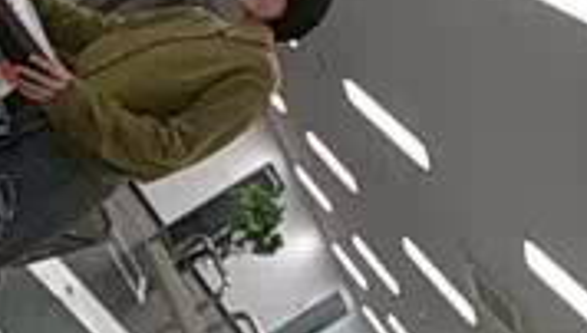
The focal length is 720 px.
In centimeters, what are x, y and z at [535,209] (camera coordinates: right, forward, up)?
(147.9, 455.6, -26.2)

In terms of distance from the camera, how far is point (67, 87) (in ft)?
4.725

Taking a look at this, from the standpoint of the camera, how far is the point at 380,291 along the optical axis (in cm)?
815.7

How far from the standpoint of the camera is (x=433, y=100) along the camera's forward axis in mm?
5047

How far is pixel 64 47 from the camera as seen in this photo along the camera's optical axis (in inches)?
71.21

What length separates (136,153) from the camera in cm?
151.9

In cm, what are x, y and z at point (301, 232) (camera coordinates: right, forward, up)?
(7.2, 825.7, -75.2)

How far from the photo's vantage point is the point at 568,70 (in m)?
3.416

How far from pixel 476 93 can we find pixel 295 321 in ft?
14.907

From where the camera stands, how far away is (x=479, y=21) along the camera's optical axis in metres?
3.897

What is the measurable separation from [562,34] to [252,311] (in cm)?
553.2

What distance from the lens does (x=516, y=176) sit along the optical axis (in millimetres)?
4554

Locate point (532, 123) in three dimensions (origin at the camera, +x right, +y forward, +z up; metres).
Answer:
(1.280, 3.988, 0.234)

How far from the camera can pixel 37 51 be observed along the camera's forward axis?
1387mm

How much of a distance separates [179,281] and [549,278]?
158.55 inches
